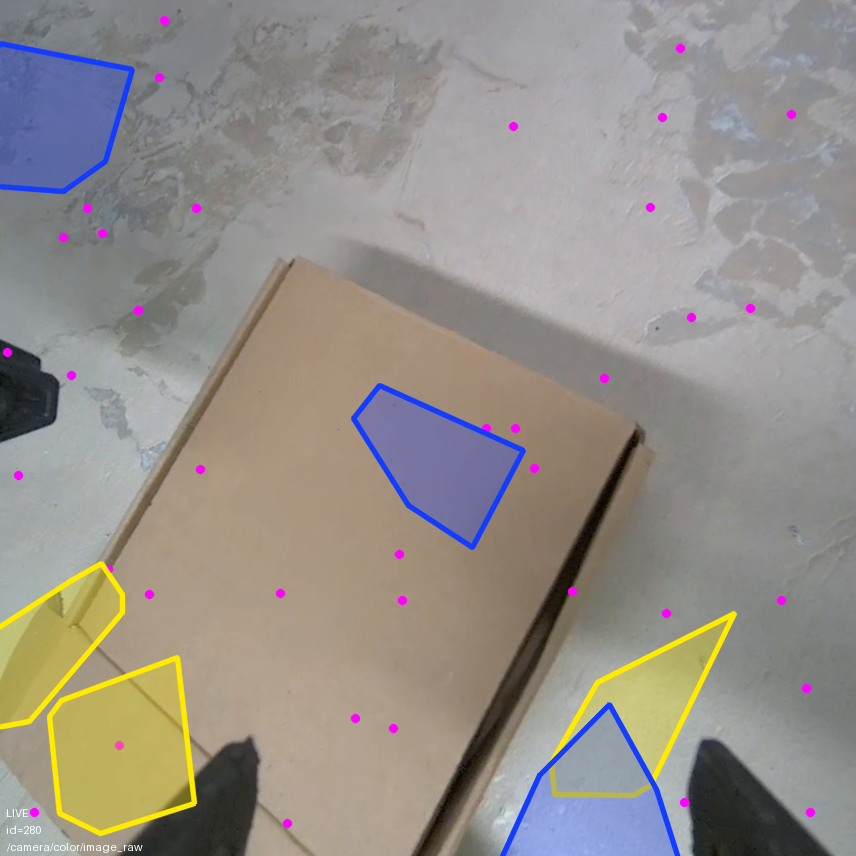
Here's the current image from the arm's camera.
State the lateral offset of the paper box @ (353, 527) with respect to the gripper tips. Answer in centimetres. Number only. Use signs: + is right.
-3.7
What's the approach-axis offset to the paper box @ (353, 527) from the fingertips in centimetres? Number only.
9.9
